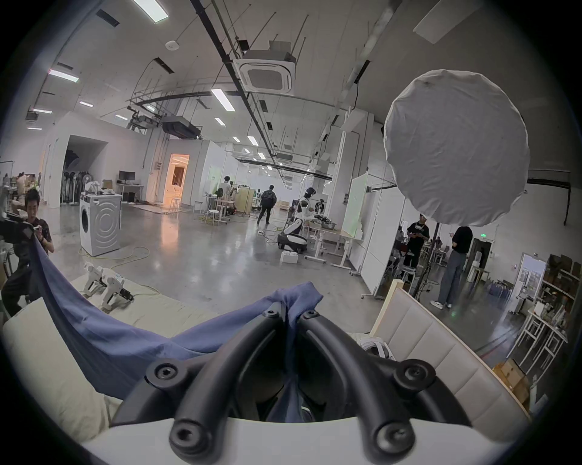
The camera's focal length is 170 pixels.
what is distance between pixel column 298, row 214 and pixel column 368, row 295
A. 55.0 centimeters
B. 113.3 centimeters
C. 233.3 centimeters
C
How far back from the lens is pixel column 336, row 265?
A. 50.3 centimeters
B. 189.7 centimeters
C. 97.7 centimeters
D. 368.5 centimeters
D
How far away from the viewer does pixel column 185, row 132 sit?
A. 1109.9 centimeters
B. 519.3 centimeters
B
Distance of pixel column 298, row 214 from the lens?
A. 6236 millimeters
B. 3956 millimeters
B
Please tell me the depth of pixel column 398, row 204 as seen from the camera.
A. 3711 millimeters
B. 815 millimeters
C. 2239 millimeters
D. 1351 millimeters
C
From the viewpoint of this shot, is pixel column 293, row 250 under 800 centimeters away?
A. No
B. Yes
B
